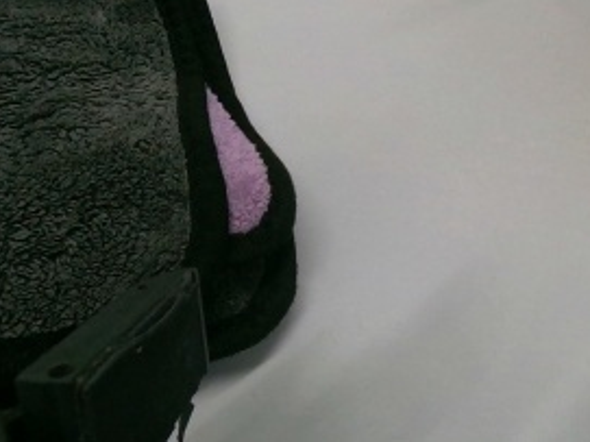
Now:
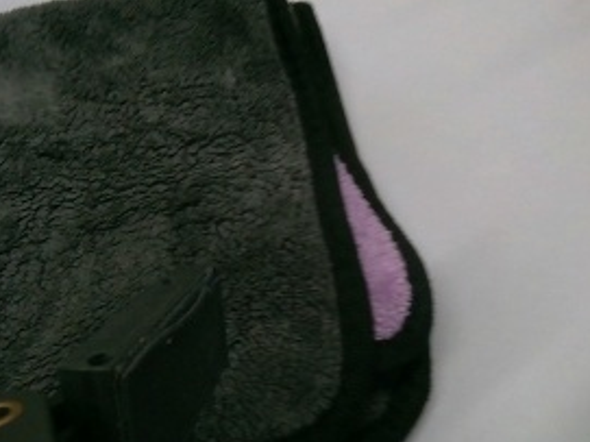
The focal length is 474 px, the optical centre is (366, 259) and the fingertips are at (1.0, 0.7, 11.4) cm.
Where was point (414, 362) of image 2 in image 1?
[276, 255]
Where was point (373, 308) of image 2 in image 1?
[231, 204]
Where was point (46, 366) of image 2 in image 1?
out of view
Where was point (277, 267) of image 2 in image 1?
[128, 162]
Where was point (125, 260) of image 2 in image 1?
out of view
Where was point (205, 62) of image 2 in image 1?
[75, 3]
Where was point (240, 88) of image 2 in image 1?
[111, 26]
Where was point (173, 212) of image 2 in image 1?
[21, 124]
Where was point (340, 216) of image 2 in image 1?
[204, 130]
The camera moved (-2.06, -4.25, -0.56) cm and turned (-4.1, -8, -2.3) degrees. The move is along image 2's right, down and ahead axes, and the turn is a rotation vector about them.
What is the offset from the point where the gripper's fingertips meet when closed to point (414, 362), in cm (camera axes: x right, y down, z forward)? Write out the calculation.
Match in image 1: (276, 255)
Lens distortion: small
Without the rotation = (276, 255) rotated by (4.1, 8, 2.3) degrees = (344, 219)
Disparity in y = 219 - 362 = -143 px
Pixels from centre = 219 - 259 = -40 px
Depth = (focal length * move down - pixels from centre * move ahead) / disparity = (474 * (-4.25) - (-40) * (-0.56)) / (-143) = (-2014.5 - 22.4) / (-143) = -2036.9 / (-143) = 14.2 cm
Right of the camera = (x - centre x) * depth / focal length = (414 - 366) * 14.2 / 474 = 1.4 cm
Down from the camera = (y - centre y) * depth / focal length = (362 - 259) * 14.2 / 474 = 3.1 cm
Offset = (right, down, depth) - fingertips = (1.4, 3.1, 14.2) - (1.0, 0.7, 11.4) = (0.4, 2.4, 2.8) cm
If I closed now, would that point be between the fingertips? no
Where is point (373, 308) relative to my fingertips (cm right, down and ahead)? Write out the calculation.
Match in image 1: (231, 204)
Lens distortion: small
Without the rotation = (231, 204) rotated by (4.1, 8, 2.3) degrees = (302, 167)
Disparity in y = 167 - 308 = -141 px
Pixels from centre = 167 - 259 = -92 px
Depth = (focal length * move down - pixels from centre * move ahead) / disparity = (474 * (-4.25) - (-92) * (-0.56)) / (-141) = (-2014.5 - 51.52) / (-141) = -2066.02 / (-141) = 14.7 cm
Right of the camera = (x - centre x) * depth / focal length = (373 - 366) * 14.7 / 474 = 0.2 cm
Down from the camera = (y - centre y) * depth / focal length = (308 - 259) * 14.7 / 474 = 1.5 cm
Offset = (right, down, depth) - fingertips = (0.2, 1.5, 14.7) - (1.0, 0.7, 11.4) = (-0.8, 0.8, 3.3) cm
If I closed now, would that point be between the fingertips? no
